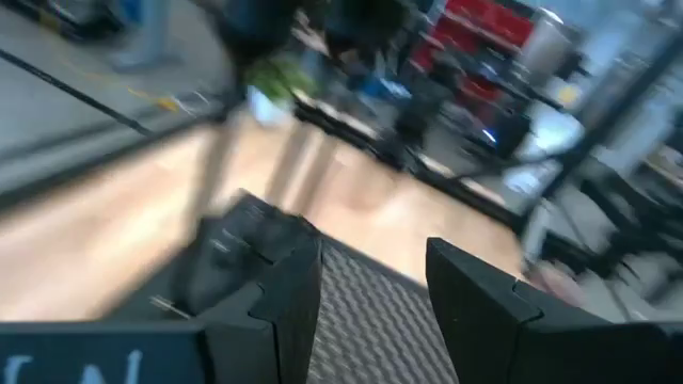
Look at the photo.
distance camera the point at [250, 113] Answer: 78.5 centimetres
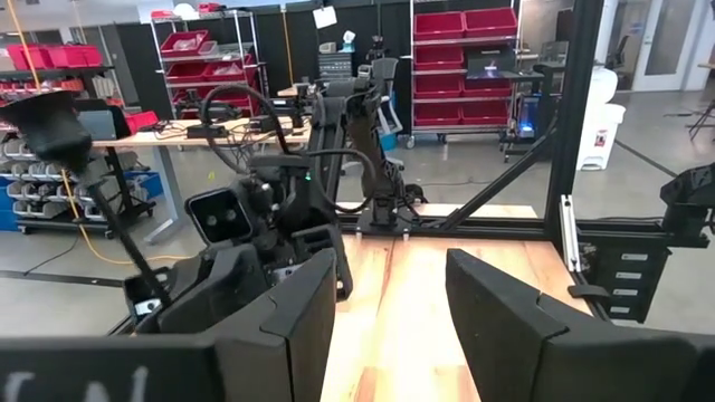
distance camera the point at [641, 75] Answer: 489.0 centimetres
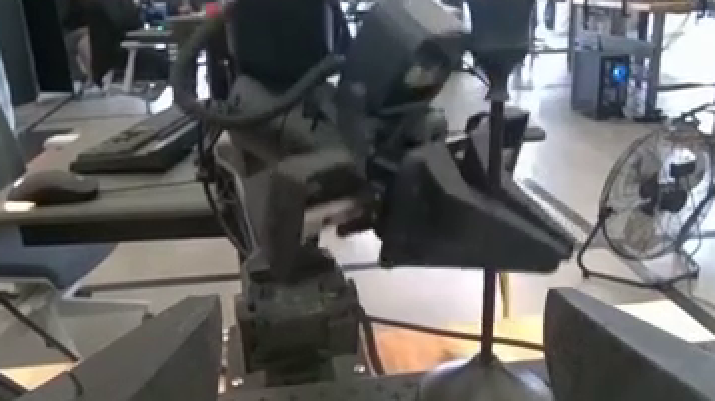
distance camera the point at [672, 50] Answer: 451.2 centimetres
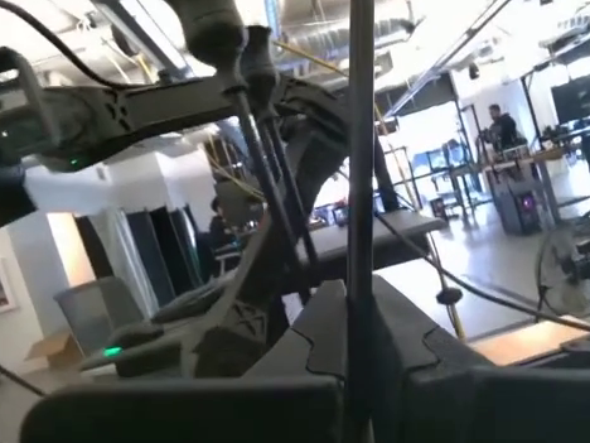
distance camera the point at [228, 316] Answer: 36.1 centimetres
